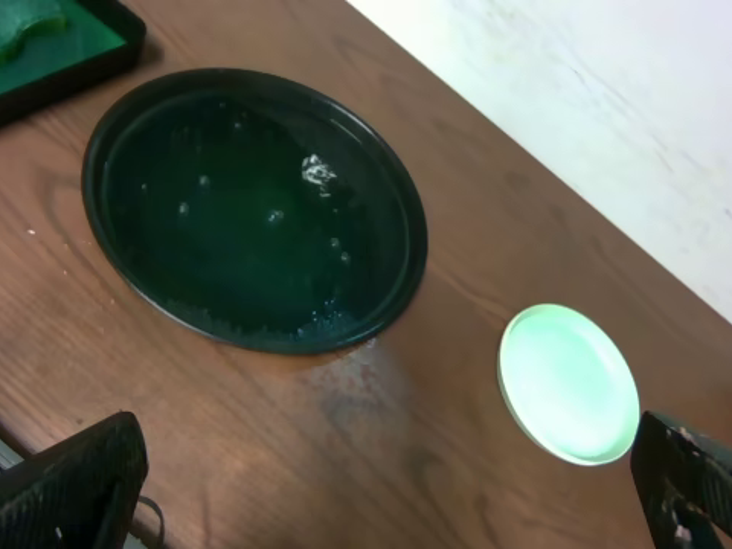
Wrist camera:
(1) Camera distance of the spot at (555,115) (cm)? Use a full sentence.
Solution: From the look of it, the spot at (555,115) is 74 cm from the camera.
(2) Camera distance of the spot at (427,418) (cm)? Use a full sentence.
Solution: From the look of it, the spot at (427,418) is 49 cm from the camera.
(3) Camera distance of the spot at (43,491) (cm)? Use a full sentence.
Solution: From the look of it, the spot at (43,491) is 7 cm from the camera.
(4) Camera distance of the spot at (148,144) (cm)? Use a full sentence.
Solution: From the look of it, the spot at (148,144) is 51 cm from the camera.
(5) Camera distance of the spot at (23,243) (cm)? Use a full sentence.
Solution: From the look of it, the spot at (23,243) is 42 cm from the camera.
